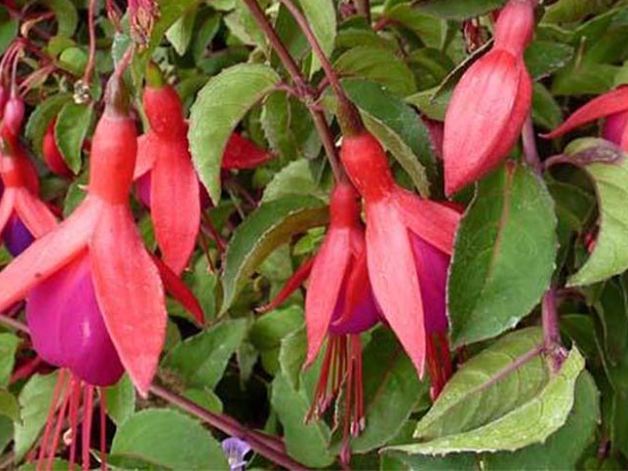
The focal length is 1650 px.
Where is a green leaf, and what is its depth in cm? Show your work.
Position in the image: (502, 254)
Edge pixels: (471, 343), (527, 169)
Span in the image = sqrt((527 - 471)**2 + (343 - 169)**2) = 183 px
True span ~ 3.6 cm
Distance = focal length * true span / span in the image = 1650 * 3.6 / 183 = 32.5 cm
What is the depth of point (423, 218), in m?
0.327
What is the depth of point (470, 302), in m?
0.320
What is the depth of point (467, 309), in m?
0.320
